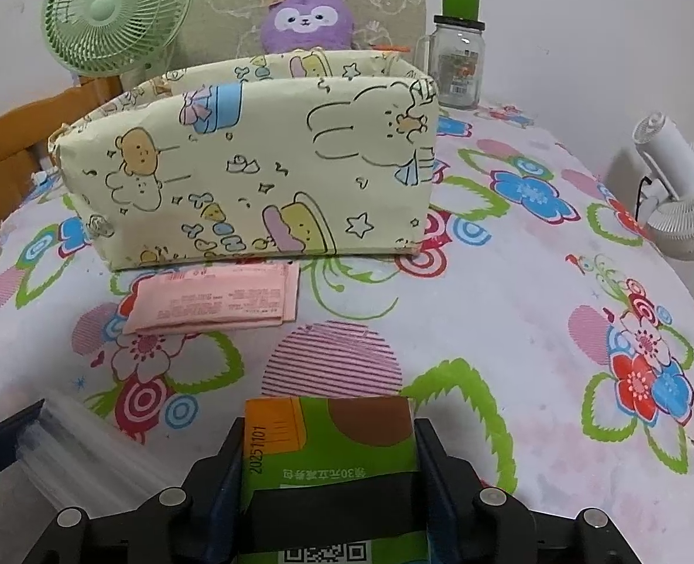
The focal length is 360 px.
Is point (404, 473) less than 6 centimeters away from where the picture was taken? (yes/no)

no

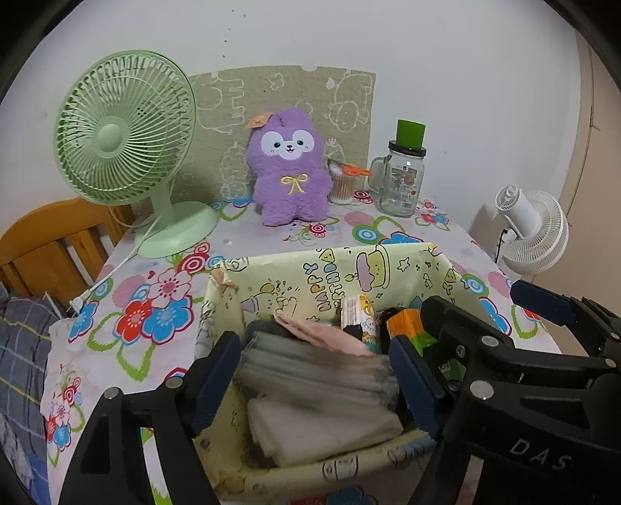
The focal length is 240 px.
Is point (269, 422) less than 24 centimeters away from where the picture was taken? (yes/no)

yes

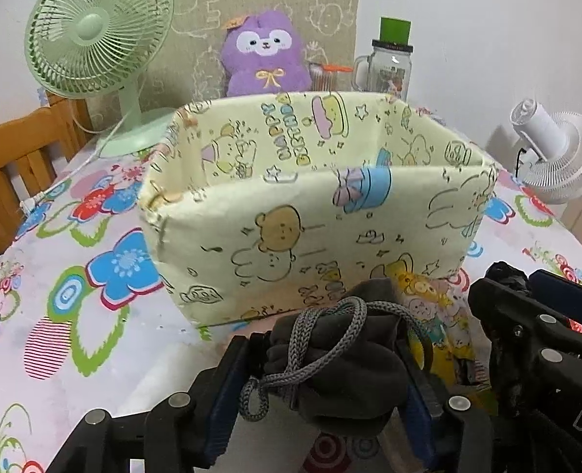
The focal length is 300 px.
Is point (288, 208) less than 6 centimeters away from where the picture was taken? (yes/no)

no

